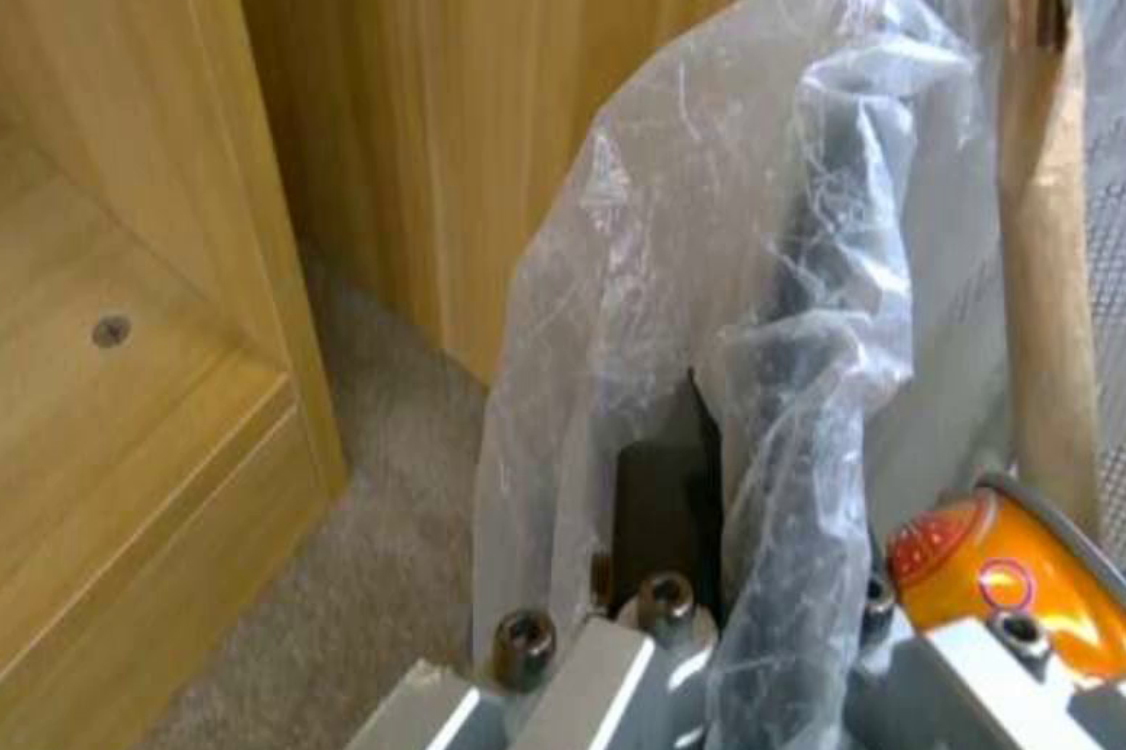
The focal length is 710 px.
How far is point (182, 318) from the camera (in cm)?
33.8
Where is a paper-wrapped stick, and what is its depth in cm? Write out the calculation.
Location: (1048, 272)
Edge pixels: (1001, 224), (1084, 221)
Apparent size = √((1084 - 1001)² + (224 - 221)²) = 83 px
Real size ≈ 1.7 cm
Distance = focal length × real size / apparent size = 710 × 1.7 / 83 = 14.5 cm
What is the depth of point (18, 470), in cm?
28.9
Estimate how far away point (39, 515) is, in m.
0.281
